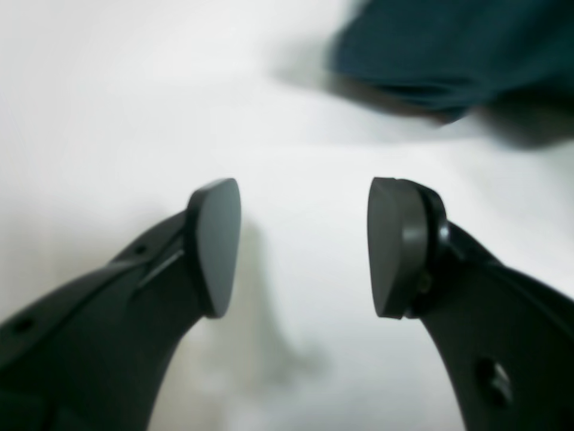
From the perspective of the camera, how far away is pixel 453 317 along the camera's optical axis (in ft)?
0.255

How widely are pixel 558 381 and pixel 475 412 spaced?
0.026m

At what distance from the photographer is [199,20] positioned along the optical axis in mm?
342

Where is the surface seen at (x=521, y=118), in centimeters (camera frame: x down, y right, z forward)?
(-8.0, 19.3, 25.3)

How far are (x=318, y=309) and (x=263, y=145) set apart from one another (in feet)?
0.444

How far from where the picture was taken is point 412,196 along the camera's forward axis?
3.35 inches

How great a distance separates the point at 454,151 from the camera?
245 millimetres

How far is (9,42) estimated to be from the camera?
34.5 centimetres

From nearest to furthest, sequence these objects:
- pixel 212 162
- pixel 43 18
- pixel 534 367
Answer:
pixel 534 367 → pixel 212 162 → pixel 43 18

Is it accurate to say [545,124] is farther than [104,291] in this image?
Yes

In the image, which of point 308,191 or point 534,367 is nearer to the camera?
point 534,367

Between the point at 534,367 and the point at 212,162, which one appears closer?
the point at 534,367

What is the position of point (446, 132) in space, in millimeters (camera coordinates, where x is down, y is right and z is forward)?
(-67, 129, 254)

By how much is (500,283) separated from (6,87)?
41.2 cm

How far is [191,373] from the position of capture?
0.638ft

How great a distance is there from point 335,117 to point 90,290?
242 mm

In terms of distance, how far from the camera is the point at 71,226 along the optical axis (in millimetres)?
244

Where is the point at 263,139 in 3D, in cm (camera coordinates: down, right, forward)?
(-6.2, -1.8, 26.7)

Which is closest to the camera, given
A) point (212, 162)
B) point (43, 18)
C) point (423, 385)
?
point (423, 385)

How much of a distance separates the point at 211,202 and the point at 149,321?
0.118ft

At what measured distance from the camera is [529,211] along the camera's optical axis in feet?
0.709

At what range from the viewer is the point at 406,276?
81mm

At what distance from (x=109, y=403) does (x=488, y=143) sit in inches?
11.01
